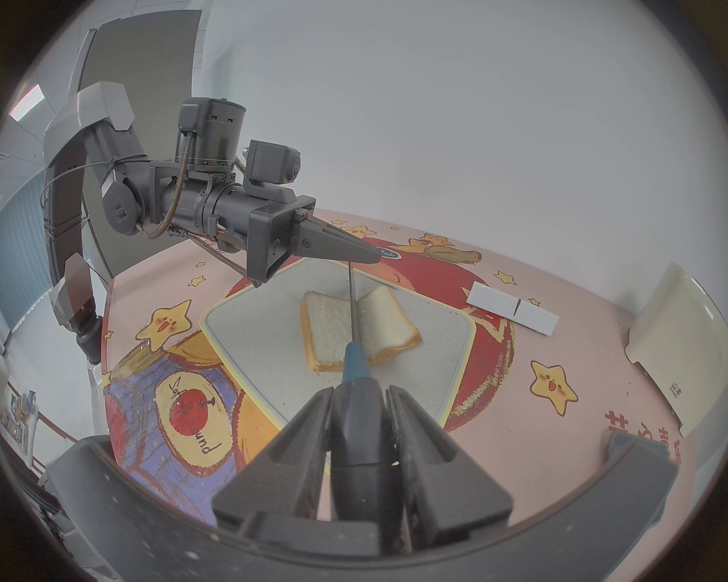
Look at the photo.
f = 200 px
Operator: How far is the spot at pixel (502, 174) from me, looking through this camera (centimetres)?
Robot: I'd estimate 28 centimetres.
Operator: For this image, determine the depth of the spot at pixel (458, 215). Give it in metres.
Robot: Approximately 0.36 metres.
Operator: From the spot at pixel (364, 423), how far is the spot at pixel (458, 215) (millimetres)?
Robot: Somewhere around 409 millimetres.
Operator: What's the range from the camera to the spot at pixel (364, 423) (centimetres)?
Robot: About 6 centimetres from the camera.
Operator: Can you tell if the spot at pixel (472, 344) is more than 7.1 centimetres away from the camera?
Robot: Yes
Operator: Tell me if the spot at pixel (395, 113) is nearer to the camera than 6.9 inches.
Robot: No
